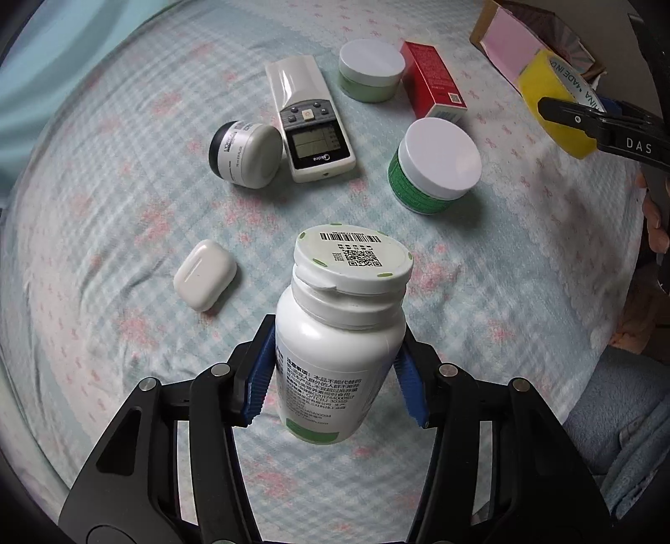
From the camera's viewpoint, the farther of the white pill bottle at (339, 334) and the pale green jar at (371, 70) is the pale green jar.
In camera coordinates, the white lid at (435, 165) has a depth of 17.3 centimetres.
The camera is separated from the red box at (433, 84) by 20.5 centimetres.
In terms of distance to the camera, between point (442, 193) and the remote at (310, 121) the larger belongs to the remote at (310, 121).
